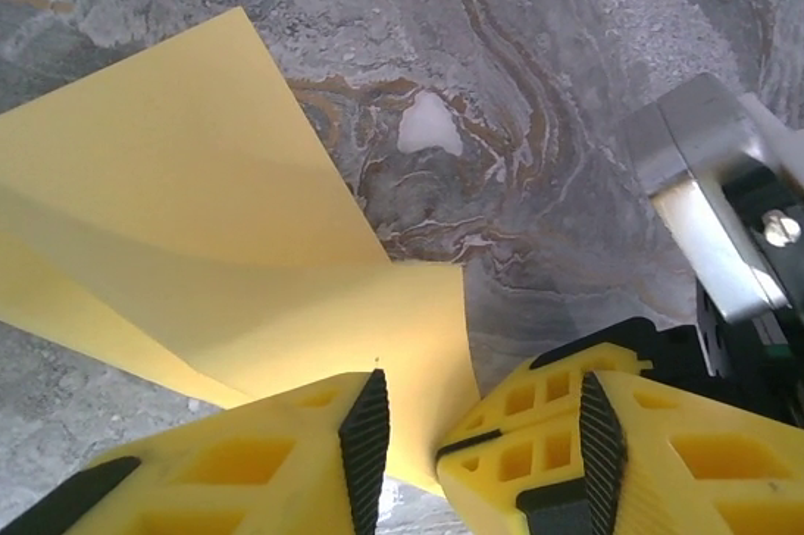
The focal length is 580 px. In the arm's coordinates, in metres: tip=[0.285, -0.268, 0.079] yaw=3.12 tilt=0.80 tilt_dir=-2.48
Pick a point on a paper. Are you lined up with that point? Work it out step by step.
Paper: at (185, 240)
Going straight down, the gripper lands at: (323, 331)
Error right in the image ≈ -0.032 m
Error up in the image ≈ 0.024 m
Image right, in the arm's axes = (cos(yaw), sin(yaw)) = (cos(3.12), sin(3.12)) = (-1.000, 0.022)
Image up, in the arm's axes = (-sin(yaw), cos(yaw)) = (-0.022, -1.000)
Move = error right × image right + error up × image up = -0.032 × (-1.000, 0.022) + 0.024 × (-0.022, -1.000) = (0.031, -0.025) m
New position = tip + move = (0.285, -0.268) + (0.031, -0.025) = (0.316, -0.293) m
Distance to move = √(0.031² + (-0.025)²) = 0.040 m
Lined up (within 0.02 m)? 0.040 ≥ 0.02, so no
